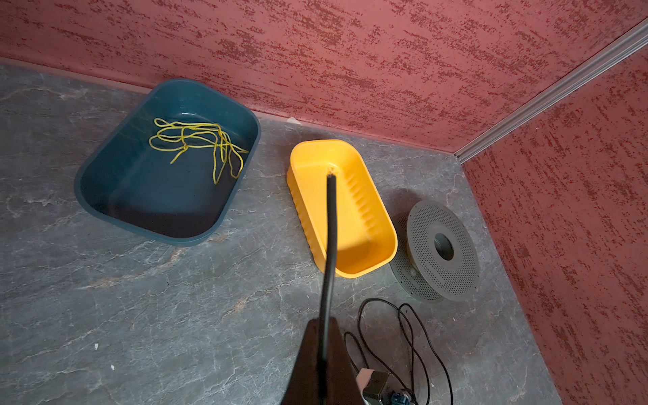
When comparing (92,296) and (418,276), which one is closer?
(92,296)

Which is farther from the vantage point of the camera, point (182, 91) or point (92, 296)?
point (182, 91)

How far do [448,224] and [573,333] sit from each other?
436 millimetres

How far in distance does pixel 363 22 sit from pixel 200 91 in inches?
11.54

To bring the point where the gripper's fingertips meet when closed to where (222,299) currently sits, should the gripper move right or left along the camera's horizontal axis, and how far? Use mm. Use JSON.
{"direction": "left", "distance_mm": 142}

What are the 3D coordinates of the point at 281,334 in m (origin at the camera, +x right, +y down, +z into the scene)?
(-0.060, 0.188, 0.343)

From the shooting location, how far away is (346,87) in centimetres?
49.2

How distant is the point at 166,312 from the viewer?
0.973ft

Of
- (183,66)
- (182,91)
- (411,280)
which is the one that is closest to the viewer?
(182,91)

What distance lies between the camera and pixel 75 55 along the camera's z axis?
36.3cm

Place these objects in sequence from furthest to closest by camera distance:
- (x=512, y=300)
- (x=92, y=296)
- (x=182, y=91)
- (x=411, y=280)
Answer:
(x=512, y=300), (x=411, y=280), (x=182, y=91), (x=92, y=296)

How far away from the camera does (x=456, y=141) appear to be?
2.496 feet

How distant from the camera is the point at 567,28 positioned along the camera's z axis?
1.491ft

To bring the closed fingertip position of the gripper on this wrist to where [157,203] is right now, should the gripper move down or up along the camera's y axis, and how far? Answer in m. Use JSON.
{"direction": "up", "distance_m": 0.048}

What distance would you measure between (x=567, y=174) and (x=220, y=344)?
856 mm

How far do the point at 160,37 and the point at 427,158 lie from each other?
2.243ft

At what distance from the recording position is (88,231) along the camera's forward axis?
29.6cm

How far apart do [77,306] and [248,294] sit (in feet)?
0.631

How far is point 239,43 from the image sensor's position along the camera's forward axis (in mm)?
381

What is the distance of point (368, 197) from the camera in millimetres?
472

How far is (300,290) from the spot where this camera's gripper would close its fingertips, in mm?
302

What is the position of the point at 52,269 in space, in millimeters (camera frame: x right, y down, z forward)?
(-318, 76, 268)

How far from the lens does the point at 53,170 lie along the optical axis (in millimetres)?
306

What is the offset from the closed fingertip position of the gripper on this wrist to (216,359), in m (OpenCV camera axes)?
(-0.138, 0.144, 0.205)

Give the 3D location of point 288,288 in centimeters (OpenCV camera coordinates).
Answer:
(-5.5, 13.3, 37.4)

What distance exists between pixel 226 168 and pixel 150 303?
21.4 cm
